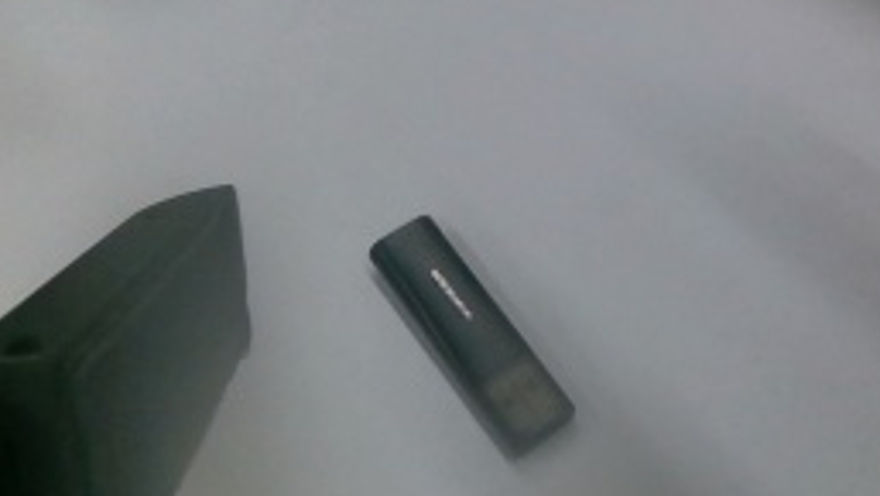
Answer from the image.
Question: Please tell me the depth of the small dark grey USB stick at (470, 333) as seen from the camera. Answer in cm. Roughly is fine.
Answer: Somewhere near 17 centimeters.

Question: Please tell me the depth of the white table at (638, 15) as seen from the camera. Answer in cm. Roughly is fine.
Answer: Somewhere near 25 centimeters.

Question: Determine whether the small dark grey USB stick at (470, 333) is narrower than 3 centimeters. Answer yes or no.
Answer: yes

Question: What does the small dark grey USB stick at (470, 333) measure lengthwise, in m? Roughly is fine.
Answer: Roughly 0.06 meters.

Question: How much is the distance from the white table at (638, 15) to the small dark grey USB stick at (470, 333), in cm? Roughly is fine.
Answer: Approximately 13 centimeters.

